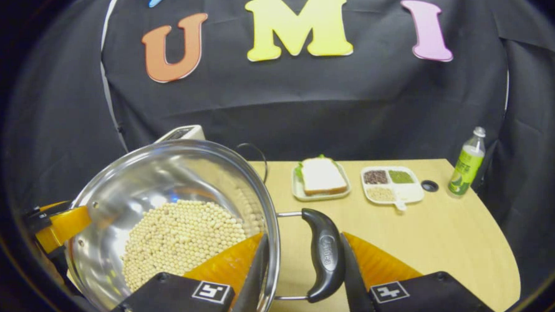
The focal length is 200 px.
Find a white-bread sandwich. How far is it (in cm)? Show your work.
Pixel: (319, 174)
Edges: (302, 180), (340, 172)
Apparent span = √((340 - 302)² + (180 - 172)²) = 39 px
Real span ≈ 10.5 cm
Depth = focal length × real span / apparent span = 200 × 10.5 / 39 = 53.8 cm
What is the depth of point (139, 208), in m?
0.199
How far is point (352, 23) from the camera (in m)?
0.520
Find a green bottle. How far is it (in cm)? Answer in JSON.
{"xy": [471, 155], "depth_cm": 34.7}
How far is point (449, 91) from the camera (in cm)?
58.0
